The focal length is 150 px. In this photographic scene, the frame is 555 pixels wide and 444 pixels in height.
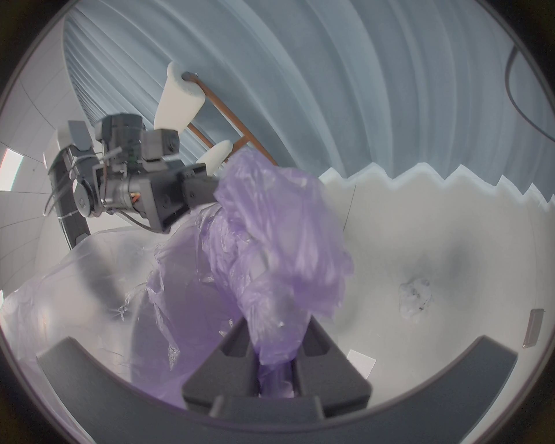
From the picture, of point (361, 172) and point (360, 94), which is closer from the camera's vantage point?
point (360, 94)

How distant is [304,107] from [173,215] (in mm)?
588

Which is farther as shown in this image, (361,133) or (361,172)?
(361,172)

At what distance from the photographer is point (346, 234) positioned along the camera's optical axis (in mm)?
514

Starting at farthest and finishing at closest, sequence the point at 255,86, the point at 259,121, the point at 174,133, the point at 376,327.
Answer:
the point at 259,121 → the point at 255,86 → the point at 376,327 → the point at 174,133

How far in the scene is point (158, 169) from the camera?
122 mm

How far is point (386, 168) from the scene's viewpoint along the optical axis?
48.8cm

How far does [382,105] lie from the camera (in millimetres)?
296

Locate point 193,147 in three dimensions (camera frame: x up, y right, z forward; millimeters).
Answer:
(512, -568, 877)

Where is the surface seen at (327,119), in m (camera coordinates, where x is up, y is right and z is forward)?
(0.338, 0.168, 0.418)

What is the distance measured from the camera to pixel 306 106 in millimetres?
473

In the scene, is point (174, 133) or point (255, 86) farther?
point (255, 86)

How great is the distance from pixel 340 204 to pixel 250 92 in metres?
0.55

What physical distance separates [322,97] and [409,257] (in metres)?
0.55

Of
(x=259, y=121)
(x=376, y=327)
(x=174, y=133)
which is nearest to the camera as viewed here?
(x=174, y=133)

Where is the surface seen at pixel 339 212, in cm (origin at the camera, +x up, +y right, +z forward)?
(3.8, 25.4, 57.7)

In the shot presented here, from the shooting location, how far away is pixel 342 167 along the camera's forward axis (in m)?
0.57

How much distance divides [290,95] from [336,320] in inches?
30.25

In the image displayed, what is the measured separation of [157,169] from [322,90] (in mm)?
483

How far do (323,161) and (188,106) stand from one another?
0.64 m

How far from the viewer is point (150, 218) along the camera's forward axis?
0.12 meters

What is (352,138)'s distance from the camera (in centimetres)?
46.7

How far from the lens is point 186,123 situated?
565 millimetres
